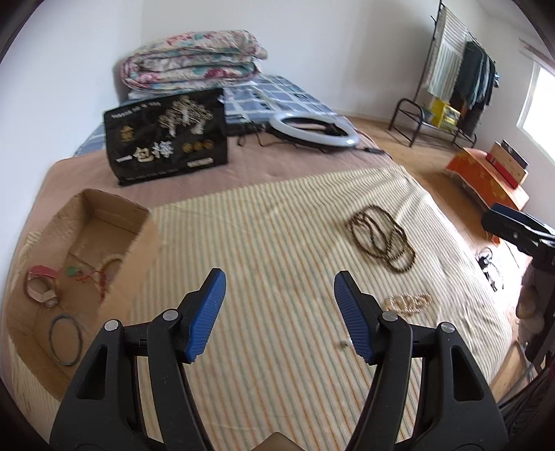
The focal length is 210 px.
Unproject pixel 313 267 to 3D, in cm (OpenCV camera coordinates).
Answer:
(4.5, 6.3, 26.8)

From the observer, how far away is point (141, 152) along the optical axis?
314 millimetres

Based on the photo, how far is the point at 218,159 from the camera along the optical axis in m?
0.39

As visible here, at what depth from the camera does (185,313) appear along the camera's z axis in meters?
0.08

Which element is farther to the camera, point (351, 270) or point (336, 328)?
point (351, 270)

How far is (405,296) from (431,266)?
97mm

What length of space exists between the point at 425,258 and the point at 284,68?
160.7cm

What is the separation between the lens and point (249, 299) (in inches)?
8.98

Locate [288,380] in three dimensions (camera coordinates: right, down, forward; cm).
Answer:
(1.0, 16.3, 17.0)

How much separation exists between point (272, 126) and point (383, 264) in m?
0.41

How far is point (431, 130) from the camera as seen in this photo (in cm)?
192.1

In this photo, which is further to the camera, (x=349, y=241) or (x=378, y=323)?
(x=349, y=241)

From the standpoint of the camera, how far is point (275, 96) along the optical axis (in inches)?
34.06

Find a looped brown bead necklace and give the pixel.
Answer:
(382,239)

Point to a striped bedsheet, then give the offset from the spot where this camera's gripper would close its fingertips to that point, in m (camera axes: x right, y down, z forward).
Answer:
[278,226], offset (0.000, -0.024, 0.177)

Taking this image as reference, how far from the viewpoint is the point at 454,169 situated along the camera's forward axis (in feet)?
3.90

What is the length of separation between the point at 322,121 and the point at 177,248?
0.57 meters

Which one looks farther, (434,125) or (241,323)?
(434,125)

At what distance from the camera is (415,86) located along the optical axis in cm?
160.0

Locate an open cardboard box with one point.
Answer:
(87, 250)

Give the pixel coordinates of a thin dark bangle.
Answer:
(65, 339)
